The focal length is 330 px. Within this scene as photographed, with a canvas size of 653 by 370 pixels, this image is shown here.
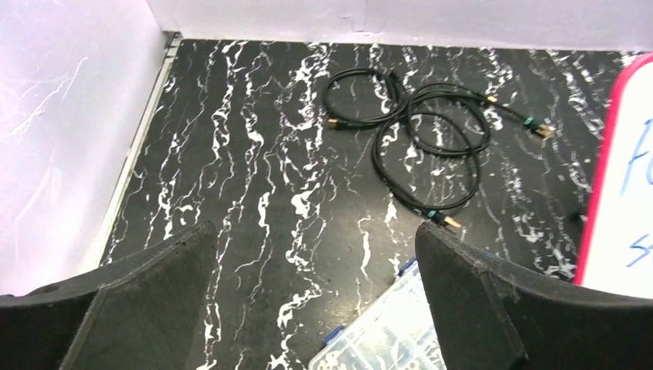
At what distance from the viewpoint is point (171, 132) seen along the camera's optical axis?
0.530 metres

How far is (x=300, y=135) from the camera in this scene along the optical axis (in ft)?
1.726

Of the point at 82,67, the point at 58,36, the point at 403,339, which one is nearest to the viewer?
the point at 403,339

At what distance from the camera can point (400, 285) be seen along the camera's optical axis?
0.371m

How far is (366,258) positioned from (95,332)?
1.251ft

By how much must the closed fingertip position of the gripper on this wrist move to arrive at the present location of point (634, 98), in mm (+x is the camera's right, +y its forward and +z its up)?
(243, 103, 87)

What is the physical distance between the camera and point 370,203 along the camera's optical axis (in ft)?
1.536

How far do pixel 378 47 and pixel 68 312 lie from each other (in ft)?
2.159

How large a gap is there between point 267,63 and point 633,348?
2.063 ft

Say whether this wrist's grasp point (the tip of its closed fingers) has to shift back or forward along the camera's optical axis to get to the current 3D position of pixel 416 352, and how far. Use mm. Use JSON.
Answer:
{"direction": "forward", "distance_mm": 190}

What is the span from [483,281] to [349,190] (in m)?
0.392

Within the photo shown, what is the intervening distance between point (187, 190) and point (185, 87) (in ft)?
0.691

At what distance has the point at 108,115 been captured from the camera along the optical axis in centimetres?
50.8

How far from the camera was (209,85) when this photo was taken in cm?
58.2

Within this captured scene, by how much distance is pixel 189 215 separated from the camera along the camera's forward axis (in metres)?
0.459

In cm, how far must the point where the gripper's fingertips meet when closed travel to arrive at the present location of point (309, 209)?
31.5

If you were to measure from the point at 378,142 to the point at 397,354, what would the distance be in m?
0.294

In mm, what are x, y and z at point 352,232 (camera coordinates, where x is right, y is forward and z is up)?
(43, 447, -59)

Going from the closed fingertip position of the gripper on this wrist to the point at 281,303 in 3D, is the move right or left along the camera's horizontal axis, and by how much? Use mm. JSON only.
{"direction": "left", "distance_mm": 45}

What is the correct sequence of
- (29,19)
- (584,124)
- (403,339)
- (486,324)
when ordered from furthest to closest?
(584,124)
(29,19)
(403,339)
(486,324)

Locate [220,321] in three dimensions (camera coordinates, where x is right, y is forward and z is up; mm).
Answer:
(-118, 392, -158)

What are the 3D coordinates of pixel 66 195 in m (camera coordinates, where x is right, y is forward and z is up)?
(-0.329, 0.426, -0.009)

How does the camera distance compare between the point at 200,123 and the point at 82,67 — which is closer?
the point at 82,67

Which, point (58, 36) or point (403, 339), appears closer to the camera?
point (403, 339)

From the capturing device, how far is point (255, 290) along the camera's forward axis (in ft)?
1.345

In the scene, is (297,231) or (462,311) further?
(297,231)

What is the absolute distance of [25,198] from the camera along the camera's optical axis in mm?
370
